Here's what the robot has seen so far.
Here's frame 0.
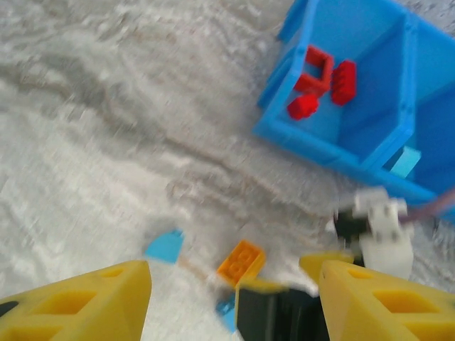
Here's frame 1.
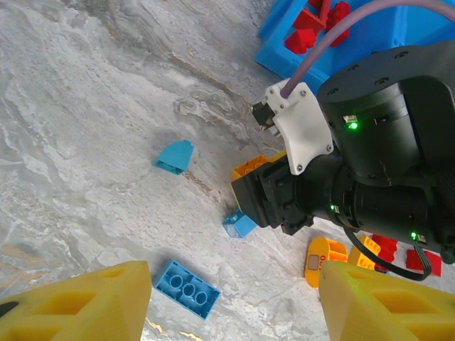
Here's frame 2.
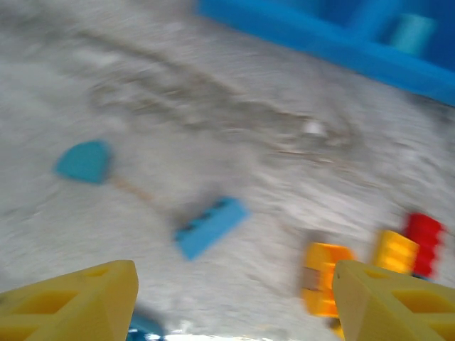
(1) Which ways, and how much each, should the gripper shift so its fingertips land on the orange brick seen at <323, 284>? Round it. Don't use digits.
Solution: Right by eight centimetres; down by twelve centimetres; forward by ten centimetres.
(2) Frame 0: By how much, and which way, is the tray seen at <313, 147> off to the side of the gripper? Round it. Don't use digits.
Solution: Right by ten centimetres.
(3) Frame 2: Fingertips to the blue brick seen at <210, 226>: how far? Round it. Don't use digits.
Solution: Thirteen centimetres.
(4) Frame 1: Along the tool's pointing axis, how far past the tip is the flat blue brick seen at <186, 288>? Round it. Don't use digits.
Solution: Thirteen centimetres.
